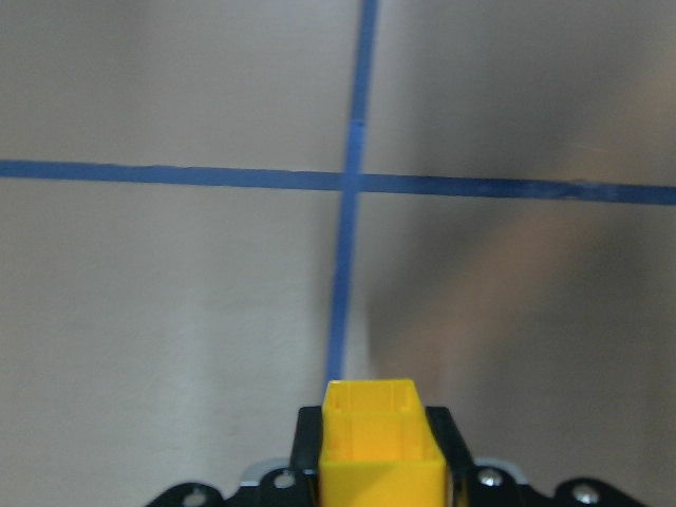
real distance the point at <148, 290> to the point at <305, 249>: 3.6 inches.
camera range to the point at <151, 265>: 10.8 inches.
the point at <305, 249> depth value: 10.7 inches.
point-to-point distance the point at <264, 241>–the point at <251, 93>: 3.2 inches.
